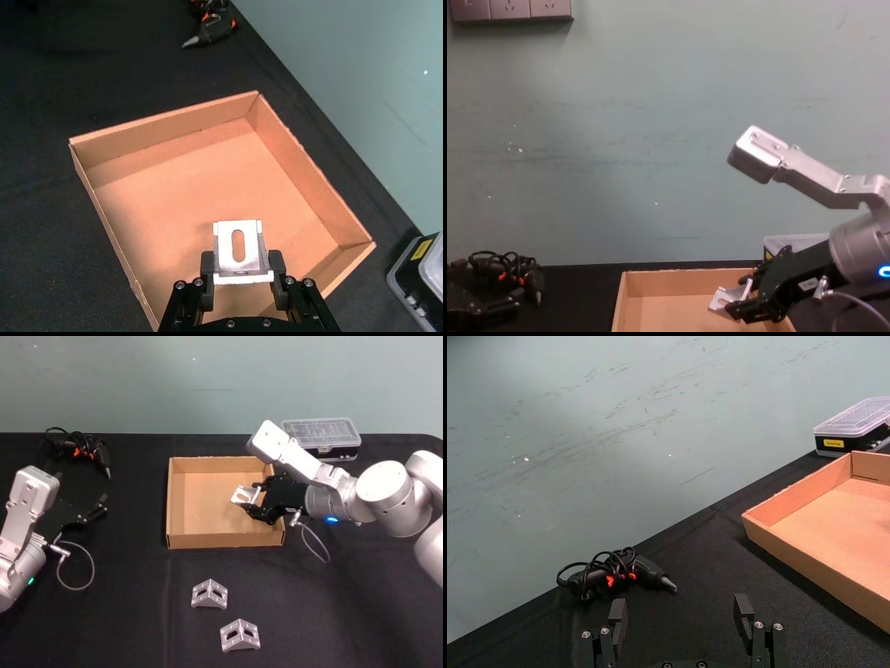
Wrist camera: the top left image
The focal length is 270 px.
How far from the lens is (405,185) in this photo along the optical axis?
23.53 inches

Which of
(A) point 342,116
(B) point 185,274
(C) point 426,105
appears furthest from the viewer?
(A) point 342,116

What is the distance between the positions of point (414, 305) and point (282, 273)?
0.217 meters

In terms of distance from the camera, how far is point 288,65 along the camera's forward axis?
0.759m

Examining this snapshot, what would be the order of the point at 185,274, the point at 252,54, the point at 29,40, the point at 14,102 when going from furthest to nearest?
the point at 252,54, the point at 29,40, the point at 14,102, the point at 185,274

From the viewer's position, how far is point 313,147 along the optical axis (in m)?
0.355

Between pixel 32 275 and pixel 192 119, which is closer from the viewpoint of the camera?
pixel 32 275

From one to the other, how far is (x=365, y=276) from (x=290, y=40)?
637 mm

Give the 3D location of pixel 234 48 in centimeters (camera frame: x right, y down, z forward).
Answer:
(2.0, -17.6, 40.5)

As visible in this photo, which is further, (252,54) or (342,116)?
(342,116)

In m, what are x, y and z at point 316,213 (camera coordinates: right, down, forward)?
(0.105, 0.051, 0.299)

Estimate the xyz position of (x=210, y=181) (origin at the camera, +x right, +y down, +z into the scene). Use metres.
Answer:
(-0.011, 0.015, 0.275)

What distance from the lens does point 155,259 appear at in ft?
0.724

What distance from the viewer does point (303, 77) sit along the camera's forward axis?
0.730 m

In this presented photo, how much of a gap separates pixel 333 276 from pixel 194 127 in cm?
19.3

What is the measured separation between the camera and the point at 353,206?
1.074 ft

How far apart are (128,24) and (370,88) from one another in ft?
1.682

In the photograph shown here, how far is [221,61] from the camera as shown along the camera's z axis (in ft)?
1.249

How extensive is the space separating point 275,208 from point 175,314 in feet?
0.604

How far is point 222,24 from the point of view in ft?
1.271

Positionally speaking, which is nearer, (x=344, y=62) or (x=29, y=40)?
(x=29, y=40)

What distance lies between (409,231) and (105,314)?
35.1 cm

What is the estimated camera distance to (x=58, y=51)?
11.47 inches
